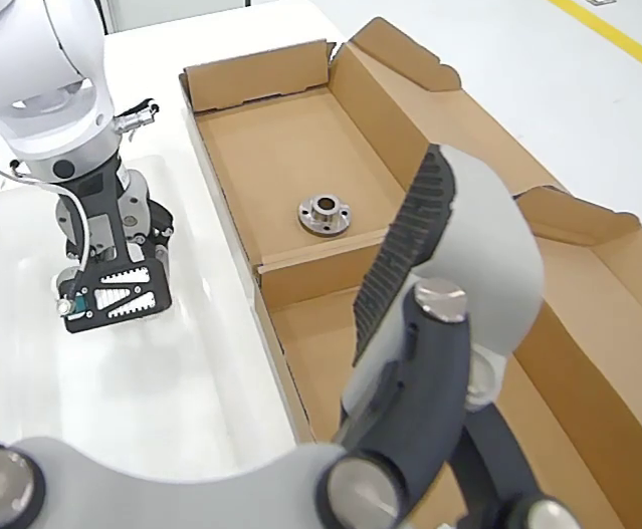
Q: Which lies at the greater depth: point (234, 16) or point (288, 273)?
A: Point (234, 16)
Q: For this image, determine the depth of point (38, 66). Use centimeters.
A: 23.9 centimetres
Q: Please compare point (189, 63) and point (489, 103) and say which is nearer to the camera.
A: Point (189, 63)
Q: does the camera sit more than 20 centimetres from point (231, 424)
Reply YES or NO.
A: YES
